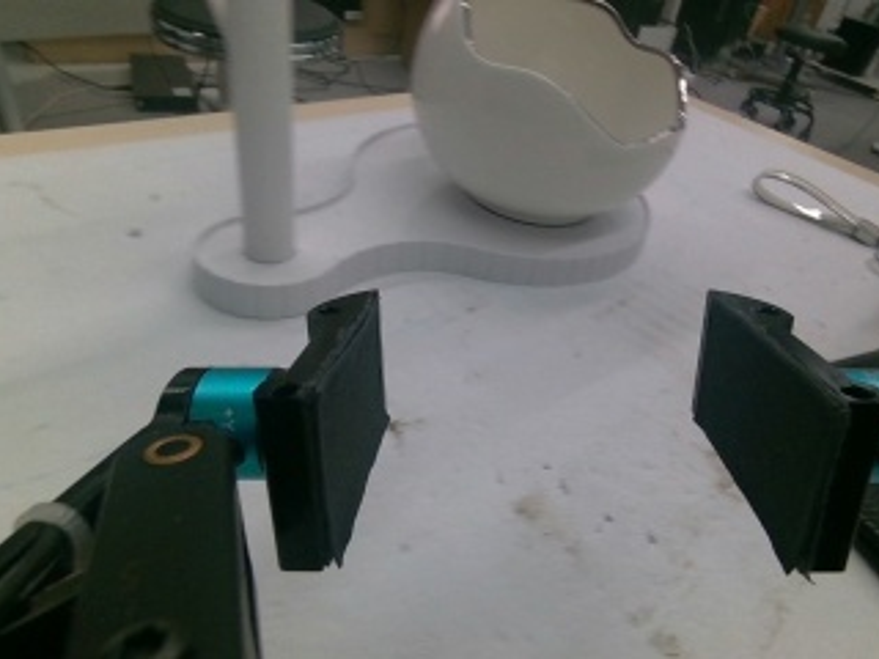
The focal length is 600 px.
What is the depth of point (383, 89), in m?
2.34
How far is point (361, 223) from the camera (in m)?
0.27
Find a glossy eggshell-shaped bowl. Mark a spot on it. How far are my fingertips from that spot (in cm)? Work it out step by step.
Where the fingertips would meet: pixel (540, 369), depth: about 11.4 cm
Glossy eggshell-shaped bowl: pixel (548, 102), depth: about 23.6 cm
Ahead = object depth - fingertip depth = 23.6 - 11.4 = 12.2 cm
Right of the fingertips: about 1.4 cm
Down from the fingertips: about -9.7 cm
Straight-line distance = sqrt(ahead^2 + right^2 + down^2) = sqrt(12.2^2 + 1.4^2 + (-9.7)^2) = 15.6 cm
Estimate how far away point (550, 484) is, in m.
0.19
